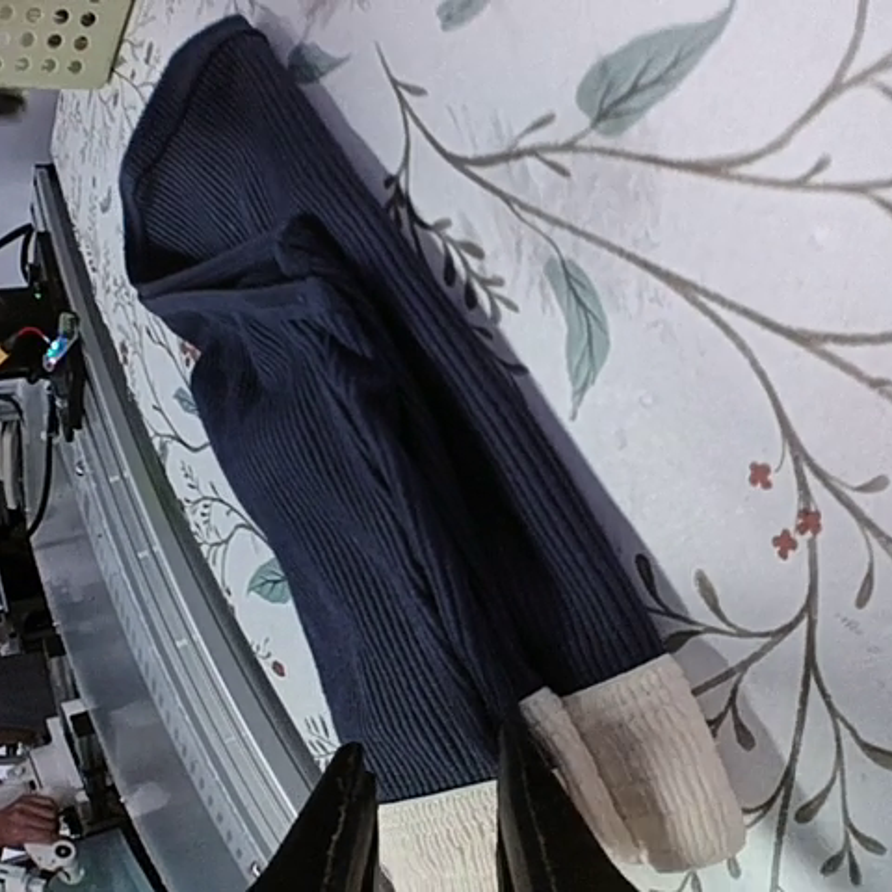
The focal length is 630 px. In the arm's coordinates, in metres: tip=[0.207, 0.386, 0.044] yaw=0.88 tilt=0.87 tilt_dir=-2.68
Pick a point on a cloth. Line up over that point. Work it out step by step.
Cloth: pixel (463, 590)
Spot straight below the gripper: (480, 740)
Offset right in the picture ≈ -0.008 m
Offset up in the picture ≈ 0.025 m
Picture right, in the arm's axes = (cos(yaw), sin(yaw)) = (cos(0.88), sin(0.88)) = (0.637, 0.771)
Picture up, in the arm's axes = (-sin(yaw), cos(yaw)) = (-0.771, 0.637)
Move = offset right × picture right + offset up × picture up = -0.008 × (0.637, 0.771) + 0.025 × (-0.771, 0.637) = (-0.024, 0.010) m
Target = tip + move = (0.207, 0.386) + (-0.024, 0.010) = (0.183, 0.396) m
Distance to move = √((-0.024)² + 0.010²) = 0.026 m
Lined up to begin with (within 0.02 m)? 0.026 ≥ 0.02, so no
